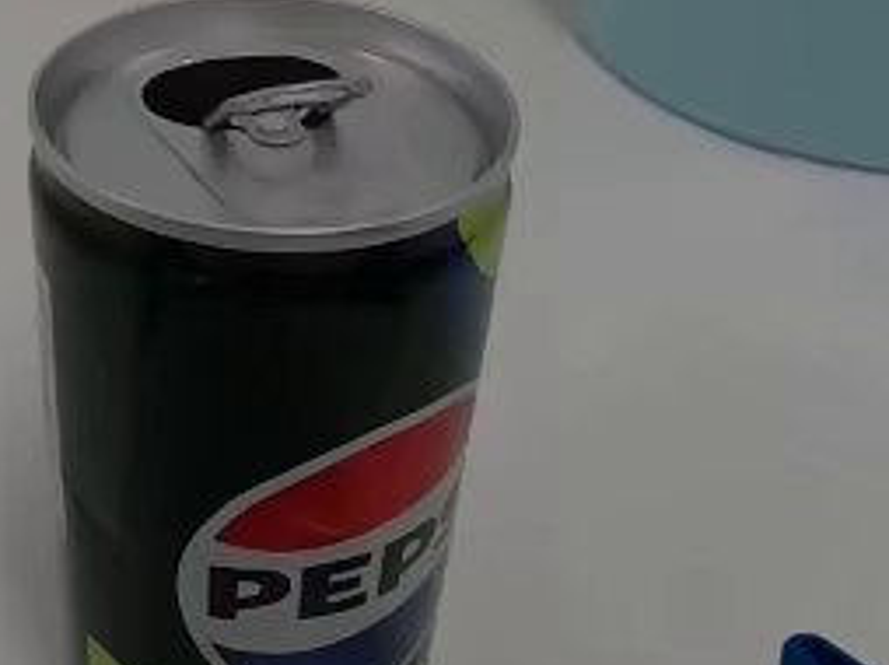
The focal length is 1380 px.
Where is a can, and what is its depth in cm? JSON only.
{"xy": [264, 299], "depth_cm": 12.9}
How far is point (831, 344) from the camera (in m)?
0.29
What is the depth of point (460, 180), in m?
0.14
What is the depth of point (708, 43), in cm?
35.4
